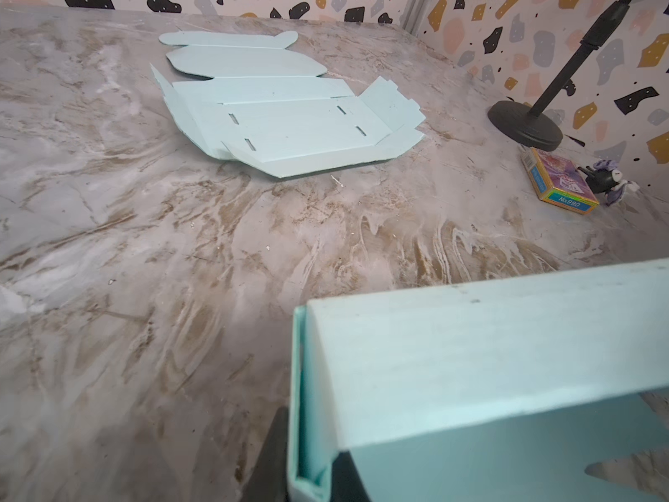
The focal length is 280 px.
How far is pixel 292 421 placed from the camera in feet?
0.22

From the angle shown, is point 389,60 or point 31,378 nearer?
point 31,378

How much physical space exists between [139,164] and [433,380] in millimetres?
262

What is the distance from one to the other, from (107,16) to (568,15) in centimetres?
74.3

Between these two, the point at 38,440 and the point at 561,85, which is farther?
the point at 561,85

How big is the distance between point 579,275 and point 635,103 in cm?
64.5

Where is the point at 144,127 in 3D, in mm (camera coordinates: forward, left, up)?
(251, 180, 108)

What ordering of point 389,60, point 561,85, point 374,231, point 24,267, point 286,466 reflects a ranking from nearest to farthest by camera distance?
point 286,466 < point 24,267 < point 374,231 < point 561,85 < point 389,60

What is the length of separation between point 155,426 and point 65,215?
0.496 ft

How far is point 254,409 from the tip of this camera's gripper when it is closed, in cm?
6.9

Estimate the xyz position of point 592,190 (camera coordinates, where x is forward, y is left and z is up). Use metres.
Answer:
(0.420, -0.337, 0.074)

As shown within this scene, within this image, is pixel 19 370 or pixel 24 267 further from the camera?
pixel 24 267

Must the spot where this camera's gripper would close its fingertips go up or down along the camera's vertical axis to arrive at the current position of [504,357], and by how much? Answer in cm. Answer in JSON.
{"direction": "up", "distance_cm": 3.1}

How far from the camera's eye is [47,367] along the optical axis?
4.94 inches

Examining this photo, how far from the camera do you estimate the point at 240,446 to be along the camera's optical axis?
134mm

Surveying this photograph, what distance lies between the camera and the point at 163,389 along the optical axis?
137 millimetres

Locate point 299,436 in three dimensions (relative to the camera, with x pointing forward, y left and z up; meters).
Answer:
(0.069, 0.009, -0.044)

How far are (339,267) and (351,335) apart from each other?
0.15 meters

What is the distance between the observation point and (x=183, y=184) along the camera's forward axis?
224 millimetres

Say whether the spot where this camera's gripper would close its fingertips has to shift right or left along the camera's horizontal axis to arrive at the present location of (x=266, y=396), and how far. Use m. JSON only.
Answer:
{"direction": "left", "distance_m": 0.027}

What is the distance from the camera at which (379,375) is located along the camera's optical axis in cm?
6.4

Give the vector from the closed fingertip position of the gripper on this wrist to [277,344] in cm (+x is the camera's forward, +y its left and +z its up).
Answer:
(8.0, 2.4, 0.0)

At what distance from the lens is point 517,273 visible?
0.922ft

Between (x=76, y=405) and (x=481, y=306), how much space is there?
0.590 feet

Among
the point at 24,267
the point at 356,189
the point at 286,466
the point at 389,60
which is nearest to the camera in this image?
the point at 286,466

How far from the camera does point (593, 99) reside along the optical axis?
22.54 inches

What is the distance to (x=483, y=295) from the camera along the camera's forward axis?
8.9 cm
